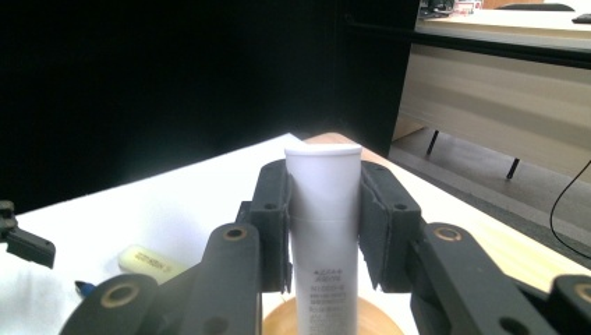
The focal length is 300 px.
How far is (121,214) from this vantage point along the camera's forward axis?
38.7 cm

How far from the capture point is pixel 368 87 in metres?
1.236

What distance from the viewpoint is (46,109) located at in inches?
26.48

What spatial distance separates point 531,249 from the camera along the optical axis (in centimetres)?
33.2

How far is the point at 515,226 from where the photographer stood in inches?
49.31

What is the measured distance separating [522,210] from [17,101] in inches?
69.80

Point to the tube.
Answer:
(325,231)

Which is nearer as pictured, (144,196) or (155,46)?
(144,196)

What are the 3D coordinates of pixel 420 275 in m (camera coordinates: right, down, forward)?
(0.029, 0.025, 0.070)

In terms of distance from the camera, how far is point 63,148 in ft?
2.355

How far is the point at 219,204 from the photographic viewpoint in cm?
39.3

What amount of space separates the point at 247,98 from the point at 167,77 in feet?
0.802

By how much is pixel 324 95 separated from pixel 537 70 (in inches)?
31.07

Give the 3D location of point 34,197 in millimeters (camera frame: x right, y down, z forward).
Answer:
(-633, 74, 729)

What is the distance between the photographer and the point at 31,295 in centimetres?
28.8

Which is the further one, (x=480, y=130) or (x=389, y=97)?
(x=480, y=130)

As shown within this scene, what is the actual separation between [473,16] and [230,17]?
1.179m

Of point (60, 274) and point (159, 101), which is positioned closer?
point (60, 274)
